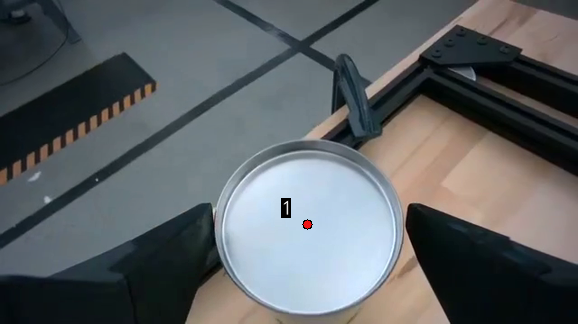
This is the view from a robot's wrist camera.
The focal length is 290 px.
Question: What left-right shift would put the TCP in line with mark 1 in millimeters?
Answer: left: 3 mm

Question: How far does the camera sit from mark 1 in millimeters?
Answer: 108 mm

